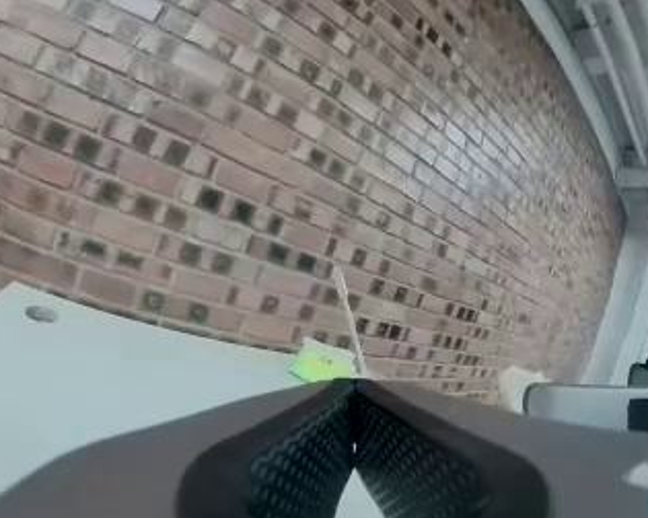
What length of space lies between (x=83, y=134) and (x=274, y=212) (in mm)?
421

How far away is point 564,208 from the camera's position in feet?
4.667

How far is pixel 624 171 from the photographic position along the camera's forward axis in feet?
6.331

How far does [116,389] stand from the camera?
380 mm

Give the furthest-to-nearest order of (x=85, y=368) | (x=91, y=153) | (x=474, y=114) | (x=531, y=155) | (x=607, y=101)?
(x=607, y=101) → (x=531, y=155) → (x=474, y=114) → (x=91, y=153) → (x=85, y=368)

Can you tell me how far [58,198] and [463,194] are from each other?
1098mm

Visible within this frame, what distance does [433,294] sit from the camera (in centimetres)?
99.3

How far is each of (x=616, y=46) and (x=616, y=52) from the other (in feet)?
0.155

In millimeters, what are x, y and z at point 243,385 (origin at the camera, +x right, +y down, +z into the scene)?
(-146, 231, 546)

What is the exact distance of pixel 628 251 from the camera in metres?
2.290

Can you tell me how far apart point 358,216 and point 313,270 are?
18.2 centimetres

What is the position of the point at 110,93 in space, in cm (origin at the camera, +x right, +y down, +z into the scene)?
(-41.4, -30.3, 48.1)

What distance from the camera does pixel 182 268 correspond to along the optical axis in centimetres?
62.2

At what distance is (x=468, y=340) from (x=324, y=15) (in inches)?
47.65

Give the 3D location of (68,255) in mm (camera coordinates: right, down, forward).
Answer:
(-492, 5, 514)

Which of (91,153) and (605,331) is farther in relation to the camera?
(605,331)

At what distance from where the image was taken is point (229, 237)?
65.4 cm

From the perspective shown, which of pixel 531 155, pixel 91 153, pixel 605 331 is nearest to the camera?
pixel 91 153

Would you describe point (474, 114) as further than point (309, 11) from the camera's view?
Yes

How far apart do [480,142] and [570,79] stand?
1.079 metres

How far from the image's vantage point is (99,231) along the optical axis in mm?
533

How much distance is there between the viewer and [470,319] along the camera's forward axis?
3.709 ft
